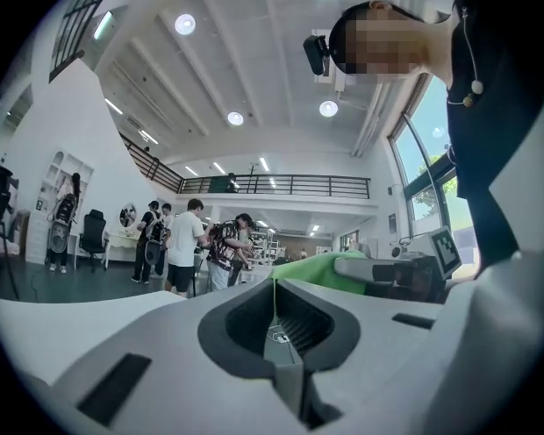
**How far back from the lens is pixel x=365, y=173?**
about 11.9 ft

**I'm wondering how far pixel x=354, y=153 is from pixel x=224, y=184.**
about 14.6 ft

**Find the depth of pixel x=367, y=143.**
about 10.3 ft

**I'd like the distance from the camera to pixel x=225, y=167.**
about 15.4 ft

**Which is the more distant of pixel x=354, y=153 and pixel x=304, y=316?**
pixel x=354, y=153

